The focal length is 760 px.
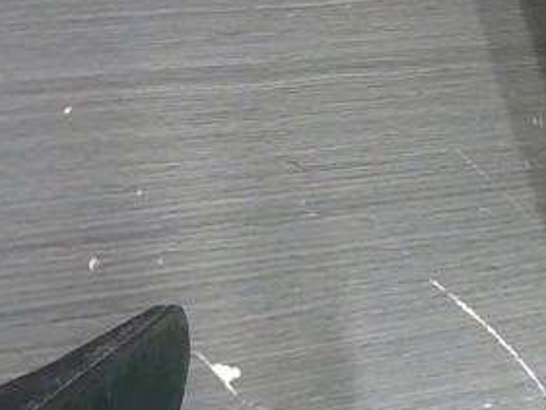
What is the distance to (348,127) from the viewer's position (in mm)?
339

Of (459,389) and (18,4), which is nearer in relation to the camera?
(459,389)

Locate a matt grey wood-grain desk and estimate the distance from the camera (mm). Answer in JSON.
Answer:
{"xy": [166, 121], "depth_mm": 333}

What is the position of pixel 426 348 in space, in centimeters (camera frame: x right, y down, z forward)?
(6.6, 6.2, 31.9)

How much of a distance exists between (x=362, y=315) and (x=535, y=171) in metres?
0.107

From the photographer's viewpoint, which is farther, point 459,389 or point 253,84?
point 253,84

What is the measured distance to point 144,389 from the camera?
12.8 centimetres

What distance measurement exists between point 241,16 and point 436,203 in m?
0.119

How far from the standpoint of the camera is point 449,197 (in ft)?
1.100

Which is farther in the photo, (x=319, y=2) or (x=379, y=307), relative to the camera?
(x=319, y=2)

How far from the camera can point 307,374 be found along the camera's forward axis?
1.028ft

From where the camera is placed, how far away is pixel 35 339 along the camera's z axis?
30.9 cm

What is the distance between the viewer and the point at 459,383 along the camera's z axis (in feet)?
1.038

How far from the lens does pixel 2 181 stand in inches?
12.70

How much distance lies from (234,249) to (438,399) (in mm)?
107

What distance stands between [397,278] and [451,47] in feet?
0.372

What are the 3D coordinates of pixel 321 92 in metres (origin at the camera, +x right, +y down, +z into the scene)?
(0.022, -0.050, 0.342)

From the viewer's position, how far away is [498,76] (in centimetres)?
35.1
